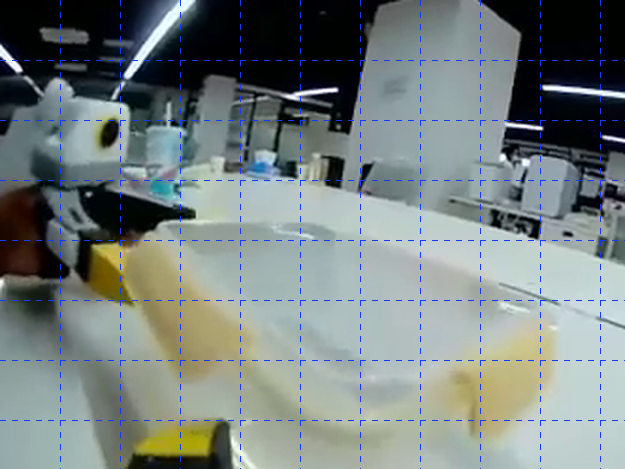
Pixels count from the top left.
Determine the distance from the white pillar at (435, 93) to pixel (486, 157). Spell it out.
Thirty-four inches

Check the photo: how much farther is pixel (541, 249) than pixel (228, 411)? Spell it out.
Twenty-six inches

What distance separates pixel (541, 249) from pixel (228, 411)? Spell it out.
Thirty-five inches

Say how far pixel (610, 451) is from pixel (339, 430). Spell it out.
Seven inches

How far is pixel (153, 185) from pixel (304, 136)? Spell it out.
One hundred ninety-nine inches

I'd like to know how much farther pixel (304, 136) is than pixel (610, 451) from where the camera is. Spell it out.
Two hundred nineteen inches

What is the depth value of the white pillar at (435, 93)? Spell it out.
One hundred nineteen inches

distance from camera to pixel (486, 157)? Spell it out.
One hundred thirty-four inches

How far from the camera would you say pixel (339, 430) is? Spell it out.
Three inches

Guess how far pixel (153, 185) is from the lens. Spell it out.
Thirty-three inches

